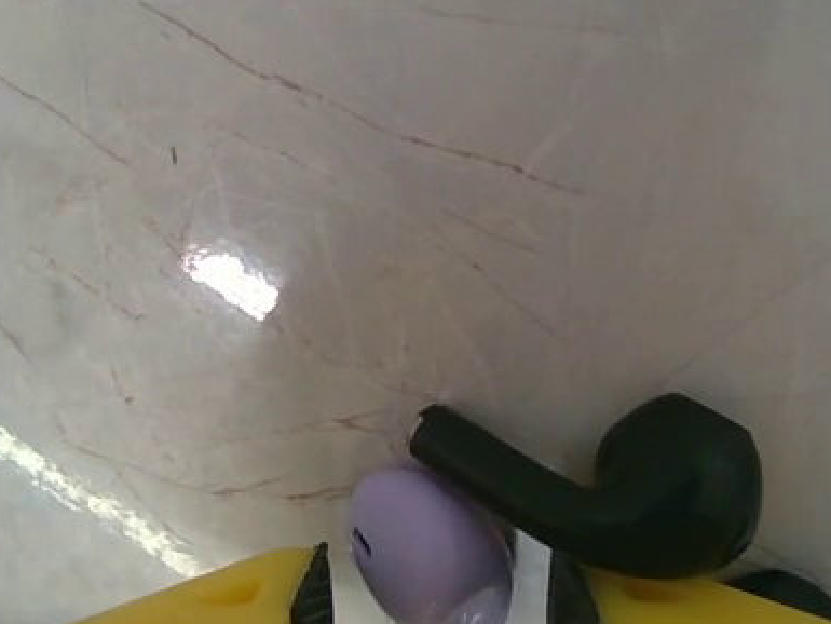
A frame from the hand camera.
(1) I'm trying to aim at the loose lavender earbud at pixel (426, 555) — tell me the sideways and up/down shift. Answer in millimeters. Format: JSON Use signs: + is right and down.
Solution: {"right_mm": -1, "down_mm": -9}
